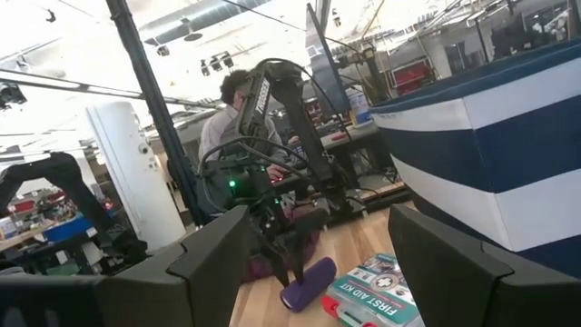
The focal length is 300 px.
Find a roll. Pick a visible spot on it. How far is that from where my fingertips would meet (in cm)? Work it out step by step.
Where the fingertips would meet: pixel (320, 214), depth ≈ 10.9 cm
Roll: pixel (308, 283), depth ≈ 47.5 cm
Ahead = object depth - fingertip depth = 47.5 - 10.9 = 36.6 cm
Right of the fingertips ≈ 1.6 cm
Down from the fingertips ≈ 17.4 cm
Total distance = √(ahead² + right² + down²) = √(36.6² + 1.6² + 17.4²) = 40.6 cm
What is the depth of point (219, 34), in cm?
457.2
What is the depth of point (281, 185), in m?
1.300
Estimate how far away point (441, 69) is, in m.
4.926
